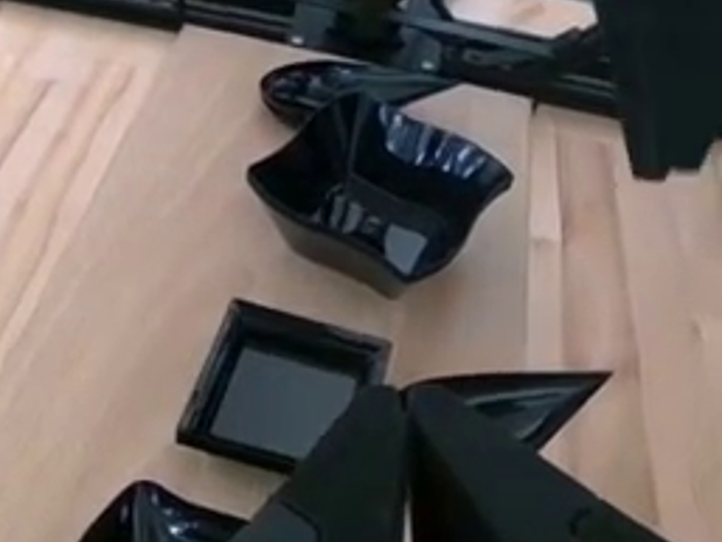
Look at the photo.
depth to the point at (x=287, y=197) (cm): 37.5
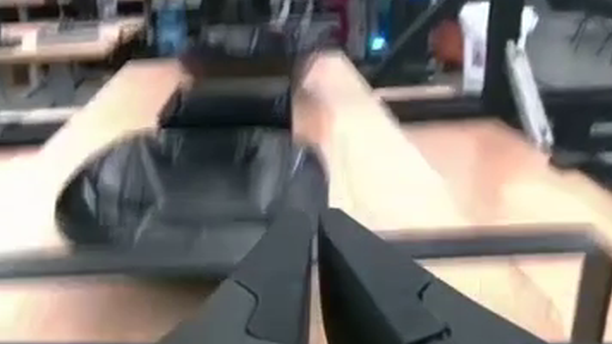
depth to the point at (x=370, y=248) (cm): 8.7
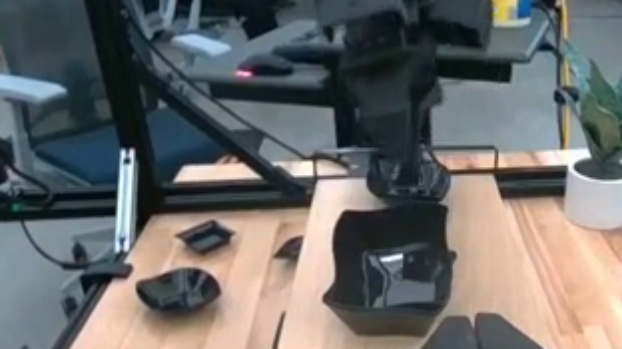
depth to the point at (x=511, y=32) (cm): 132.9
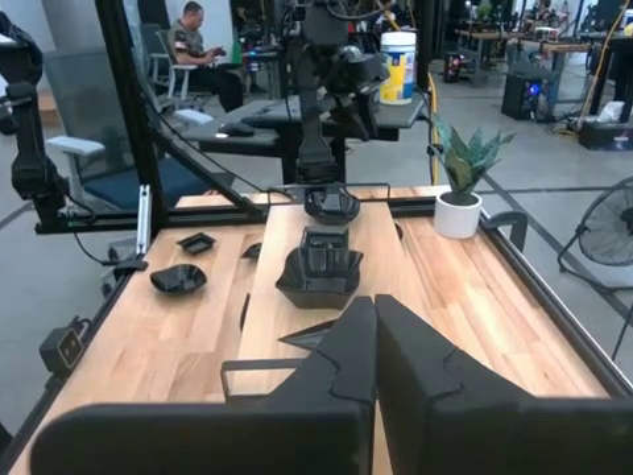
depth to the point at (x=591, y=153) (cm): 380.6
